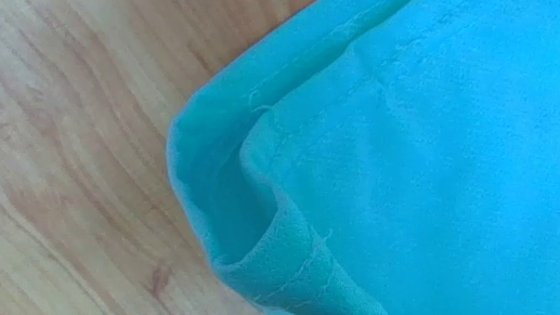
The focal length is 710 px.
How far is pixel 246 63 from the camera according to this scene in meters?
0.187

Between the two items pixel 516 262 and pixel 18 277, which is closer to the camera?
pixel 18 277

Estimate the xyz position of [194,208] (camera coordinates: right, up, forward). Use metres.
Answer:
(-0.022, -0.014, 0.185)

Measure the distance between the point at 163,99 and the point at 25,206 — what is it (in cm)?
4.4

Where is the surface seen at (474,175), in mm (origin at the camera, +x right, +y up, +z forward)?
(57, -5, 203)

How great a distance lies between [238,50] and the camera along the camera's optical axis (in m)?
0.189

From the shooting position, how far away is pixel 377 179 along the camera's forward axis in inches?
7.80

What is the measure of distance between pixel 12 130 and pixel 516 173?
0.453ft

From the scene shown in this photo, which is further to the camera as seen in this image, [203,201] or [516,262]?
[516,262]

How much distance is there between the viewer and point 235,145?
0.190 metres

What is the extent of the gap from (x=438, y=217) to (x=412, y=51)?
0.048 m

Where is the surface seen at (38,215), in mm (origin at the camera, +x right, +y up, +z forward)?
(-61, -16, 187)

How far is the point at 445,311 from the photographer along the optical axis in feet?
0.684

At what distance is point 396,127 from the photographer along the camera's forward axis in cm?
19.7

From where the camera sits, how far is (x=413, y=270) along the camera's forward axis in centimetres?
20.4

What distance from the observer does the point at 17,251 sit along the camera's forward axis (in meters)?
0.188

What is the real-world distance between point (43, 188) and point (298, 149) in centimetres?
6.6

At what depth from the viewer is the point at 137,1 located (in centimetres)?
18.3

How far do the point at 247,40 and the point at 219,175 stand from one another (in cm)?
3.6

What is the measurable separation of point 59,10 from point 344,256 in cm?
9.7
